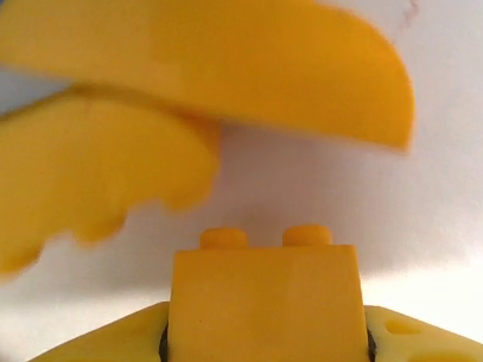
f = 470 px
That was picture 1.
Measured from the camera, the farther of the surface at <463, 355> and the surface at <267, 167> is the surface at <267, 167>.
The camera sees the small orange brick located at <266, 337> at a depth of 7.1 centimeters.
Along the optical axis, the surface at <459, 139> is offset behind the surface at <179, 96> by 3.4 centimeters.
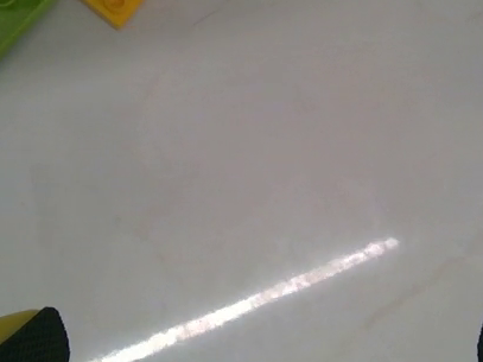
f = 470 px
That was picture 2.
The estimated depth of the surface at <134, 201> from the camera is 22.5 centimeters.
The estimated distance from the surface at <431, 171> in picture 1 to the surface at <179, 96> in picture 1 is 6.4 centimeters.
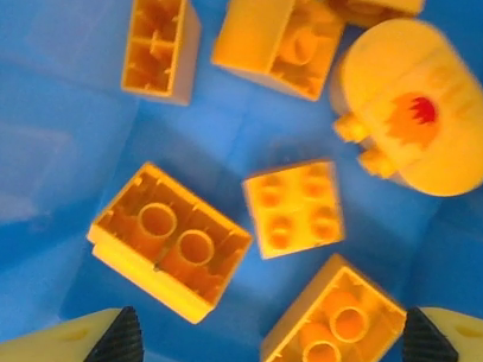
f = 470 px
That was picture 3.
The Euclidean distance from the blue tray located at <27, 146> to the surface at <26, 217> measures 2.4 centimeters.
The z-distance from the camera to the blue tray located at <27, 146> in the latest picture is 11.2 centimeters.
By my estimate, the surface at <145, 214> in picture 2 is 22.7 centimeters from the camera.
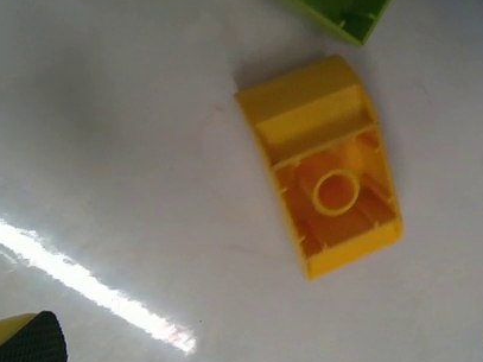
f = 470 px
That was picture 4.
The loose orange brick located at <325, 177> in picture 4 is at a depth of 12.5 centimeters.
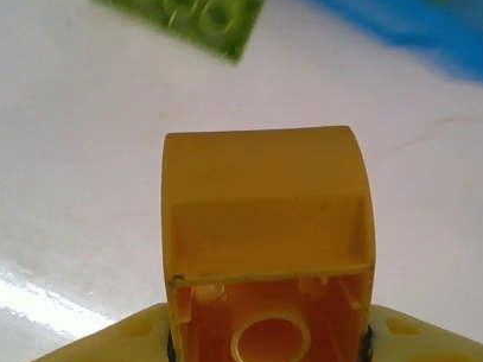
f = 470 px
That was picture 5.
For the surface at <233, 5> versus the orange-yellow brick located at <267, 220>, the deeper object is the surface at <233, 5>.
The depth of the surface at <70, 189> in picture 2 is 21.6 centimeters.
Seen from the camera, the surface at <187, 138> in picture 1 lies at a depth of 7.0 centimeters.
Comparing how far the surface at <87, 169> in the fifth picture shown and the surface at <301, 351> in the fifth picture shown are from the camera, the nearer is the surface at <301, 351> in the fifth picture shown.
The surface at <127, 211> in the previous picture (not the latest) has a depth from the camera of 13.9 centimeters.
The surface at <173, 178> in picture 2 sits 22.9 centimeters from the camera.
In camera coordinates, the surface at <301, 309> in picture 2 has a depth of 25.7 centimeters.
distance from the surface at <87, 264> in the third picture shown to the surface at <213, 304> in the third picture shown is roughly 6.3 centimeters
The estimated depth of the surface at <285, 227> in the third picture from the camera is 17.4 centimeters.
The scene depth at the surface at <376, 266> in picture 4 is 16.6 centimeters.
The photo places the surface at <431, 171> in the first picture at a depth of 10.3 centimeters.
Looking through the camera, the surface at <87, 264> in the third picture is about 19.0 centimeters away.
